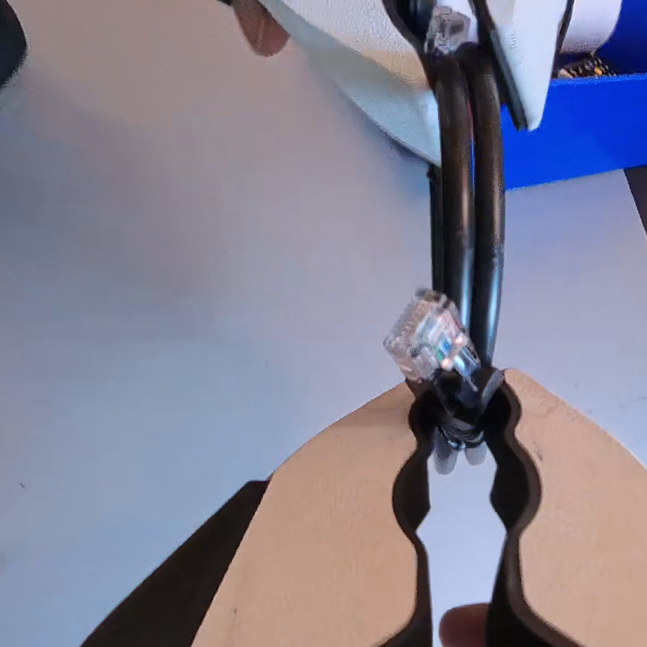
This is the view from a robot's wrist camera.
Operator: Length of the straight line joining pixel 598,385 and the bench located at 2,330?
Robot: 32 centimeters.
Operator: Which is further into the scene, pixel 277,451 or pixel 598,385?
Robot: Pixel 598,385.
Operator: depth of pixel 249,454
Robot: 29 centimeters.
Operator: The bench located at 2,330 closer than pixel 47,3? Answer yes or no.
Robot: Yes.
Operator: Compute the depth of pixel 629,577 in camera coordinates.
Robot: 6 centimeters.
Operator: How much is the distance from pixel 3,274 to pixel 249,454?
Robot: 14 centimeters.
